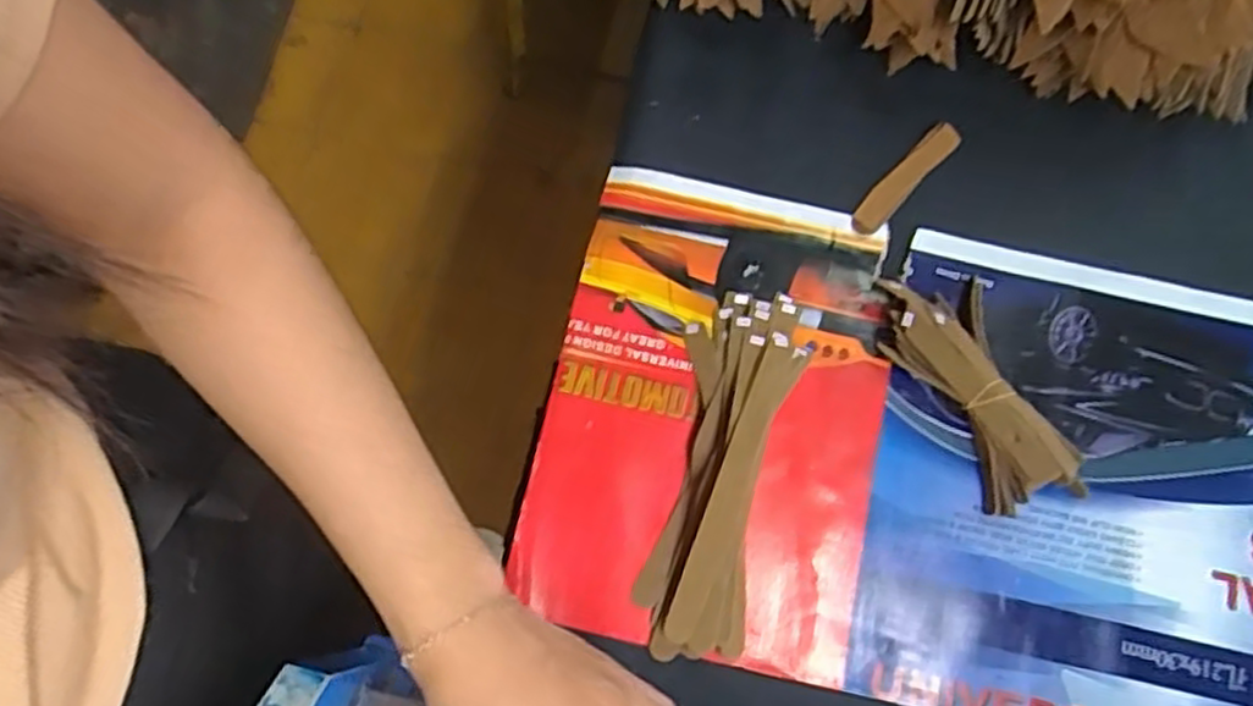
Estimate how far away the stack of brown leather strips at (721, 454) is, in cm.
51.8
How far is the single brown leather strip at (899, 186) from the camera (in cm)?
58.9
